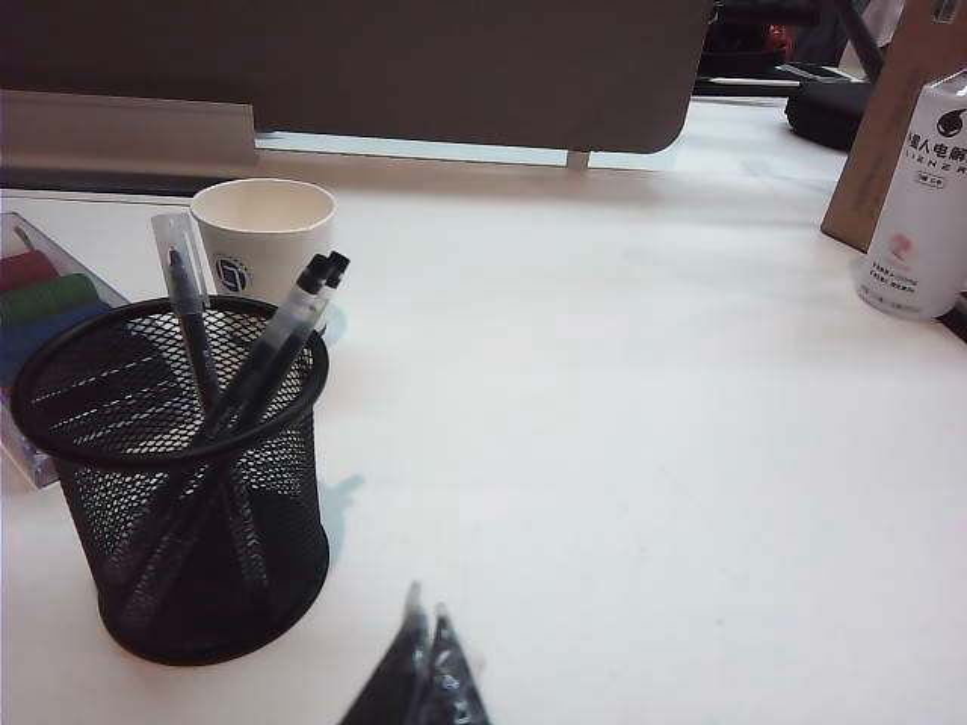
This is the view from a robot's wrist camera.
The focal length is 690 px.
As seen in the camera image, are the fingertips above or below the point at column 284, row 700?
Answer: above
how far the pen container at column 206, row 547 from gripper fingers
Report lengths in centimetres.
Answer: 14.0cm
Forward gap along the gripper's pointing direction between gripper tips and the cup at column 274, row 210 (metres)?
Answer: 0.311m
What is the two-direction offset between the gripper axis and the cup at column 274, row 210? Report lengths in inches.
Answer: left 4.8in, then down 2.0in
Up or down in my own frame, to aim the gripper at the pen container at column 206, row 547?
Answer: down
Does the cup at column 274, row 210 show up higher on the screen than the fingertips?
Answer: yes
